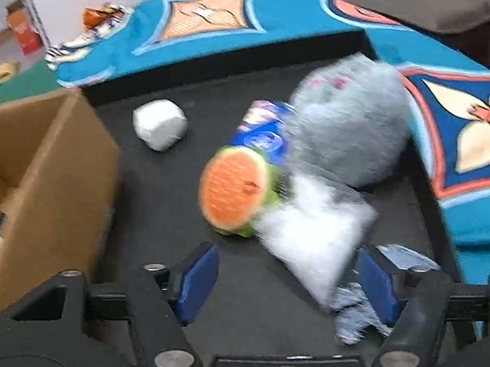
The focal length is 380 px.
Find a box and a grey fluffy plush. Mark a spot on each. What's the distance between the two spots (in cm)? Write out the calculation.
Box: at (38, 161), depth ≈ 20.4 cm
Grey fluffy plush: at (347, 127), depth ≈ 23.7 cm
Offset across the image ≈ 19.5 cm
Depth offset = 23.7 - 20.4 = 3.3 cm
Total distance = √(offset across the image² + depth offset²) = √(19.5² + 3.3²) = 19.8 cm
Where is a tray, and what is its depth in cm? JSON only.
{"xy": [258, 312], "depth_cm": 21.7}
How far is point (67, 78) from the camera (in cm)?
47.9
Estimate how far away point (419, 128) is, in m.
0.30
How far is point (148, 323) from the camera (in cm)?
6.6
